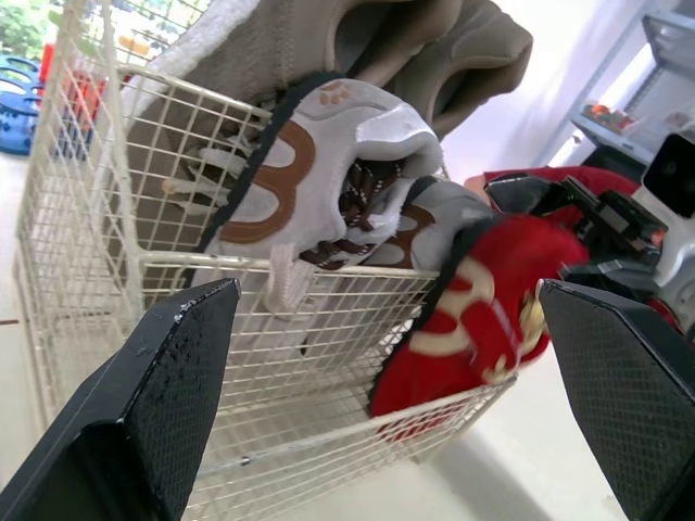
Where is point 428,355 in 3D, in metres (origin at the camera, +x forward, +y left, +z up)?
(0.244, -0.044, -0.056)

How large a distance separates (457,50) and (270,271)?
0.172m

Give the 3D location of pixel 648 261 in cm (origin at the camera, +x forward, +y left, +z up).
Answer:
(24.0, -16.8, -0.2)

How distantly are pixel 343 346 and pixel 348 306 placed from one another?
0.046 meters

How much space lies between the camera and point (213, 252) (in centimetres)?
19.0

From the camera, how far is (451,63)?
0.247 meters

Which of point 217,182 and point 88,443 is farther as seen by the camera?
point 217,182

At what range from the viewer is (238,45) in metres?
0.194

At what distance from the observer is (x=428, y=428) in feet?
0.887

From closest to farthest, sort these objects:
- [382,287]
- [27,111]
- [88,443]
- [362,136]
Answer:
[88,443], [362,136], [382,287], [27,111]

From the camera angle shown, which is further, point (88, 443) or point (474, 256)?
point (474, 256)

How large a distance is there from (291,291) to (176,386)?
0.114 meters

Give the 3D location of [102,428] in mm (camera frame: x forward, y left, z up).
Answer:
(54, 32, -22)

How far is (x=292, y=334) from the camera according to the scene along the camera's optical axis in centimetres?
23.0

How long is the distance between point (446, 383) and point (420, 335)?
0.099ft

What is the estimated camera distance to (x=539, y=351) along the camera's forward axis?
236 mm

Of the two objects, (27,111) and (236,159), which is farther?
(27,111)

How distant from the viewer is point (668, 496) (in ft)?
0.201

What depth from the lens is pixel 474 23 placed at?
0.245m

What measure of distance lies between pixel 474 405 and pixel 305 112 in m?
0.209

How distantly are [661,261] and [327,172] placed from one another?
20.0 centimetres

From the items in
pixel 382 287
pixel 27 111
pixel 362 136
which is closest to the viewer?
pixel 362 136

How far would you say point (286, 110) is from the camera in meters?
0.185
